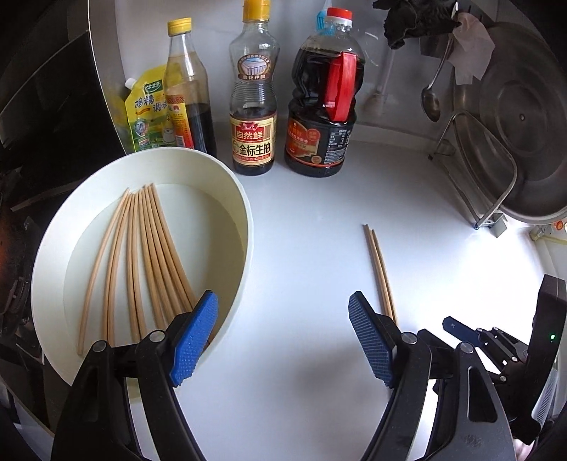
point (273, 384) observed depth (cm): 17.6
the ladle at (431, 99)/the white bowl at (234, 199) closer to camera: white bowl
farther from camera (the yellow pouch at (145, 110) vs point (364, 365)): yellow pouch at (145, 110)
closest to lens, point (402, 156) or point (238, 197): point (238, 197)
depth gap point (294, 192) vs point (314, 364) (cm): 12.7
